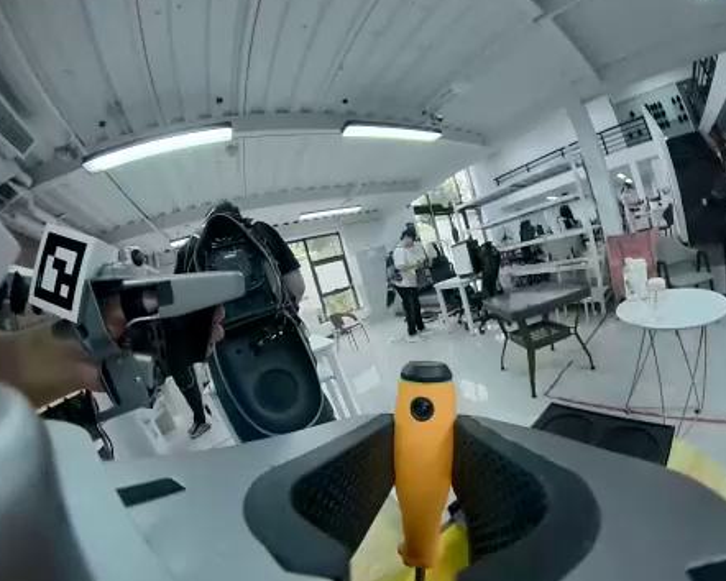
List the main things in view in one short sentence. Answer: A gripper holds an orange-handled tool in a room with people, an open dark case, tables, chairs, shelves and ceiling lights.
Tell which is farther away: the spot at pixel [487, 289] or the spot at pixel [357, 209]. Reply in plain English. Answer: The spot at pixel [357, 209] is further away.
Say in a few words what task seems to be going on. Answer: gripping and moving a hand tool
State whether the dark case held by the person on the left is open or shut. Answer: open
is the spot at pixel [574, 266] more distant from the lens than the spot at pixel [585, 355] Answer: yes
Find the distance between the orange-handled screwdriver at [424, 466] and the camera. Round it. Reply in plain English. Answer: About 0.1m.
